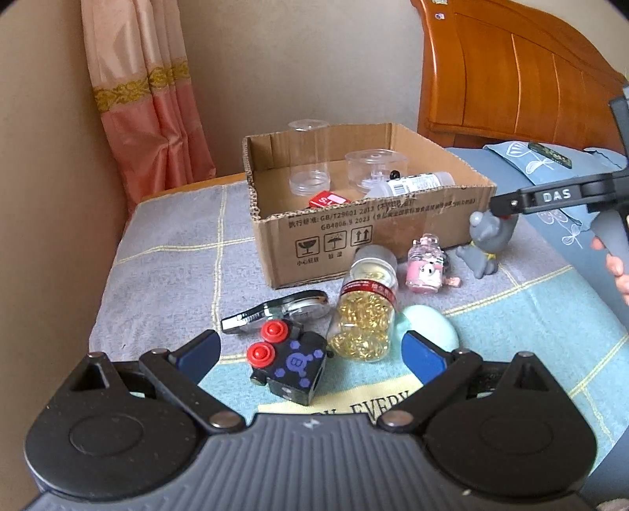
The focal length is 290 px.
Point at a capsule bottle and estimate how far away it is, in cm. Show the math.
Pixel: (364, 311)
Edge pixels: (339, 295), (395, 311)
Span in pixels = sqrt((395 - 339)**2 + (311 - 295)**2) = 58 px
Actual span ~ 4.3 cm
Distance from the camera = focal length * actual span / span in pixels = 290 * 4.3 / 58 = 21.5 cm
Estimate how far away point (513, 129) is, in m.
0.769
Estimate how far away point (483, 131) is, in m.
0.762
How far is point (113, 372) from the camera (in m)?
0.073
